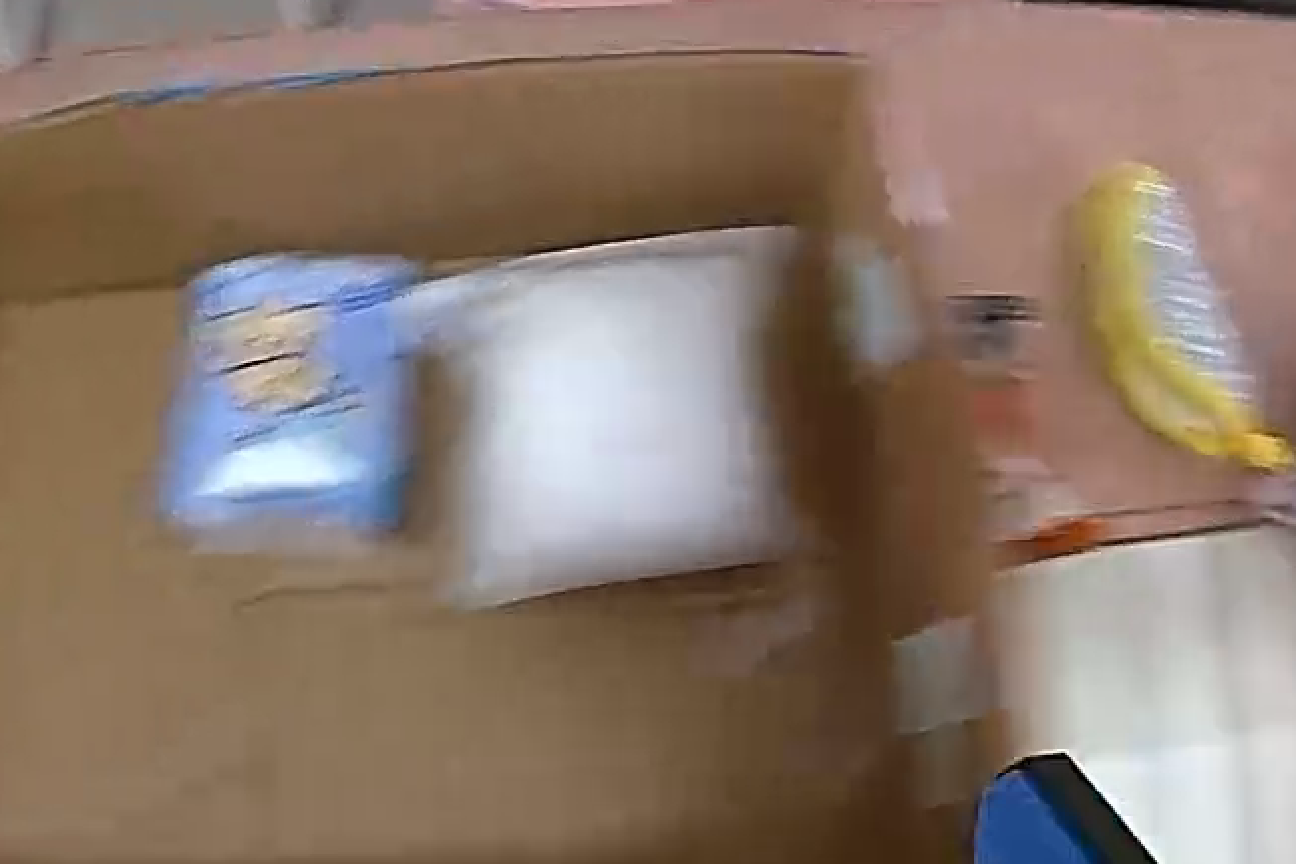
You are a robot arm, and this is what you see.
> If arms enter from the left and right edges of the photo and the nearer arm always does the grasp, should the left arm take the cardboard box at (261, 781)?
Yes.
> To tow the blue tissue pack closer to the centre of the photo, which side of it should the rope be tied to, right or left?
Right.
